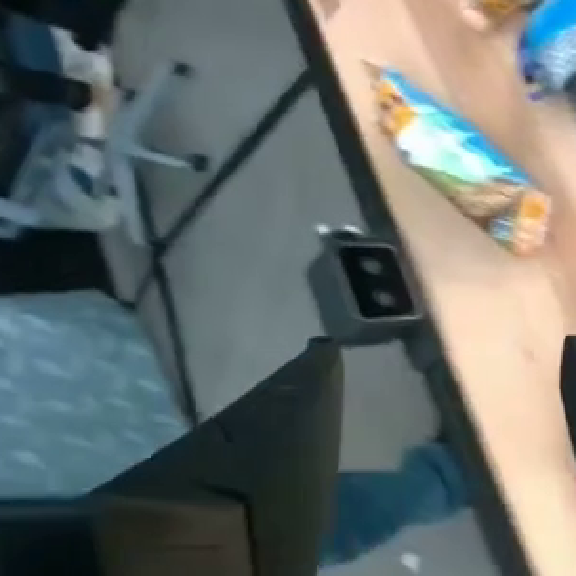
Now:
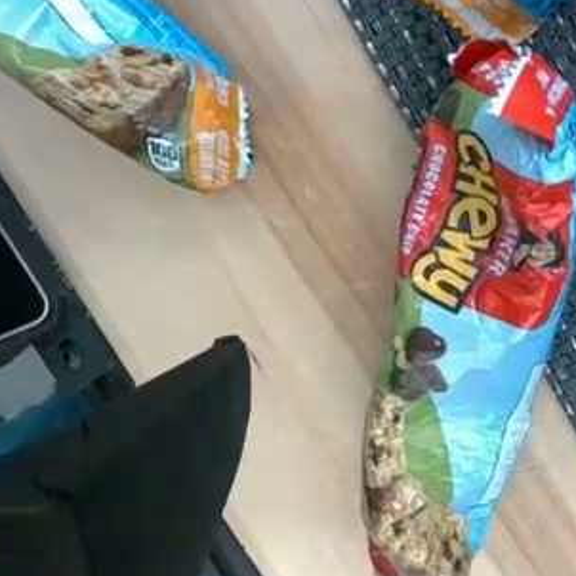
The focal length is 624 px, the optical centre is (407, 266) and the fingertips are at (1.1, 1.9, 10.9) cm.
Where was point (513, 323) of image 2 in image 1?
out of view
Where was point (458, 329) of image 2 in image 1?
out of view
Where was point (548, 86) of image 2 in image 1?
out of view
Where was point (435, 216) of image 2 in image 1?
out of view
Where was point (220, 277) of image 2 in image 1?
[514, 304]
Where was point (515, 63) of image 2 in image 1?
out of view
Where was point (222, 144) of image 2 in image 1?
[533, 226]
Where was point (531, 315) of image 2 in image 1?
out of view
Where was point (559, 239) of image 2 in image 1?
out of view
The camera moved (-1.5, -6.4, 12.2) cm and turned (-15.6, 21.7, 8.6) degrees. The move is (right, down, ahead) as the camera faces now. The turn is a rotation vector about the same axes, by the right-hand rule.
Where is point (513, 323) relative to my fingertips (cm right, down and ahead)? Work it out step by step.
Same point in image 1: out of view, so can't triangulate
Depth ≈ 11.5 cm
Right of the camera = (x − centre x) × depth ÷ focal length = (513 − 407) × 11.5 ÷ 624 = 2.0 cm
Down from the camera = (y − centre y) × depth ÷ focal length = (323 − 266) × 11.5 ÷ 624 = 1.1 cm
Offset = (right, down, depth) − fingertips = (2.0, 1.1, 11.5) − (1.1, 1.9, 10.9) = (0.9, -0.8, 0.6) cm
Is that point where the fingertips would close? maybe
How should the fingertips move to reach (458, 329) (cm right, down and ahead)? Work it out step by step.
Same point in image 1: out of view, so can't triangulate
Depth ≈ 11.9 cm
Right of the camera = (x − centre x) × depth ÷ focal length = (458 − 407) × 11.9 ÷ 624 = 1.0 cm
Down from the camera = (y − centre y) × depth ÷ focal length = (329 − 266) × 11.9 ÷ 624 = 1.2 cm
Offset = (right, down, depth) − fingertips = (1.0, 1.2, 11.9) − (1.1, 1.9, 10.9) = (-0.1, -0.7, 1.0) cm
Is that point where the fingertips would close? maybe
